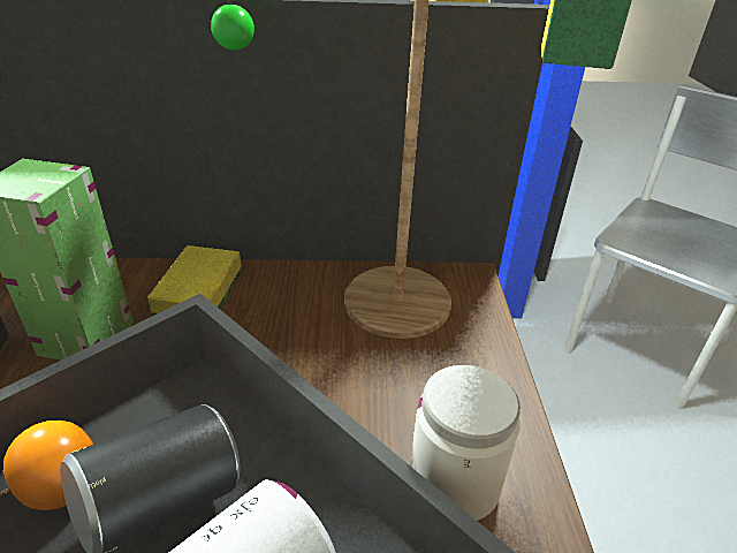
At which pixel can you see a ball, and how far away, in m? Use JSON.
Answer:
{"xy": [232, 27], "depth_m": 0.522}

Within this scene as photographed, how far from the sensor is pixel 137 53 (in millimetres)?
603

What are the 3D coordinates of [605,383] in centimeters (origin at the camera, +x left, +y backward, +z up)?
(-79.2, -189.6, -35.7)

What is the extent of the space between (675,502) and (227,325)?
4.947 feet

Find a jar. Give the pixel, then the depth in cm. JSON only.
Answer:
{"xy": [466, 436], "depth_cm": 40.4}

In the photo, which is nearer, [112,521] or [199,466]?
[112,521]

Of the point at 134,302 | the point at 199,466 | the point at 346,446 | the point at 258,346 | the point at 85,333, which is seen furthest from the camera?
the point at 134,302

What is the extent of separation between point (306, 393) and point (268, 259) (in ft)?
1.056

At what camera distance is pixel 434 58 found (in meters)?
0.613

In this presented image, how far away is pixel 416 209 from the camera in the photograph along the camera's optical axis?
0.724 m

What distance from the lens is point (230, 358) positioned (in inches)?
22.11

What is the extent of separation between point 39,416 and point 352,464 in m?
0.278

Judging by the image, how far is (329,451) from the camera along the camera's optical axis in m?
0.485

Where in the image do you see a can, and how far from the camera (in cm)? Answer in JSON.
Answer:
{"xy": [149, 477], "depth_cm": 39.3}

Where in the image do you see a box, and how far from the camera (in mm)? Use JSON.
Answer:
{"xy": [59, 258], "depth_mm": 514}

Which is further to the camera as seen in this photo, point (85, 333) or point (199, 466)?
point (85, 333)

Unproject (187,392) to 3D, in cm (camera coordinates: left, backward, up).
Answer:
(18.2, -56.9, -11.6)

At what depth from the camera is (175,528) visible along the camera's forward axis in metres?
0.454

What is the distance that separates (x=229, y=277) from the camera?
0.698 metres

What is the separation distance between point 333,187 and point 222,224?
0.153 meters

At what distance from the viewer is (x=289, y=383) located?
0.487 metres
